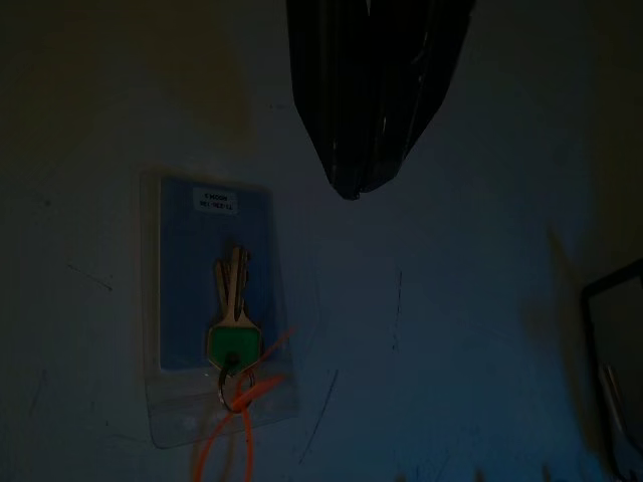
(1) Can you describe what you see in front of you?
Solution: I'm looking at a pale, scuffed surface in poor light, with my dark gripper reaching in from the top. On the left is a clear plastic sleeve with a blue insert and a small printed label, and keys on a ring with an orange cord lie on it. A dark-edged object is partly visible at the right edge.
(2) Is it point x=195, y=399 or point x=454, y=403 that's closer to the camera?
Solution: Point x=195, y=399
(3) Does point x=38, y=232 lie farther from the camera than point x=259, y=210? Reply YES or NO.
Solution: NO
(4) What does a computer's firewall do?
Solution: It filters network traffic.
(5) Compute the depth of point x=444, y=442 in camera coordinates. I need it in centimeters.
Solution: Around 20.6 centimetres
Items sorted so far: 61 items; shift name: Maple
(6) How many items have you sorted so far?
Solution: I have sorted 61 items so far.
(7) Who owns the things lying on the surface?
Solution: I can't tell from the photo.
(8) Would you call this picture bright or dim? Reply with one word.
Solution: Dim
(9) Length of the straight line joining the green key at x=233, y=336 and point x=413, y=273 in centimeters?
Solution: Around 10.6 centimetres
